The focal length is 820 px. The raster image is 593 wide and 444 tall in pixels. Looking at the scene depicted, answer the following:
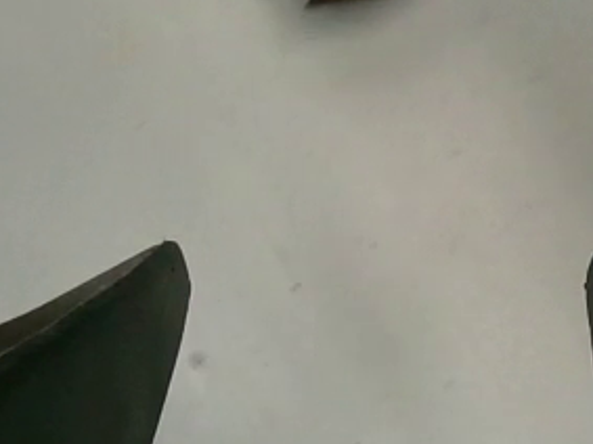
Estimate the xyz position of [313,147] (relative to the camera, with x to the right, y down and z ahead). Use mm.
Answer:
(7, -30, 336)

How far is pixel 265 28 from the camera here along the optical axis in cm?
33.9

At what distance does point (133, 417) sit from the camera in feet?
0.422

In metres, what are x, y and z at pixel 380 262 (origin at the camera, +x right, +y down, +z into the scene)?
(0.034, 0.016, 0.332)

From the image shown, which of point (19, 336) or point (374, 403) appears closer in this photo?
point (19, 336)

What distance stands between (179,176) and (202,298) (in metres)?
0.049

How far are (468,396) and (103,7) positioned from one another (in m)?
0.216

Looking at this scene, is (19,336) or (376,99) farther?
(376,99)

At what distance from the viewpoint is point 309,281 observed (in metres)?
0.334

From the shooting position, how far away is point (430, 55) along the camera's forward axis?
33.3 cm

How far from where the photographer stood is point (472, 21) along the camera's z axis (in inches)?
13.09

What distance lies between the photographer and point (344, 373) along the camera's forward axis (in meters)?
0.331

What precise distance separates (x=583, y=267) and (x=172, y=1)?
201 mm

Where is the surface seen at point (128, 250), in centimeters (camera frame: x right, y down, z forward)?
(-6.5, 1.1, 34.0)

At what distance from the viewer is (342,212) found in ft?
1.095

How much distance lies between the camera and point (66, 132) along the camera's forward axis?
1.127ft

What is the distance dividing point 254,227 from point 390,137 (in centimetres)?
6.6

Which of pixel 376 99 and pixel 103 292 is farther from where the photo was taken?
pixel 376 99

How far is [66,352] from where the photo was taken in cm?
10.5

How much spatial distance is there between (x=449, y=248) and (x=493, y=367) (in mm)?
51

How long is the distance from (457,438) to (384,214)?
9.4 centimetres
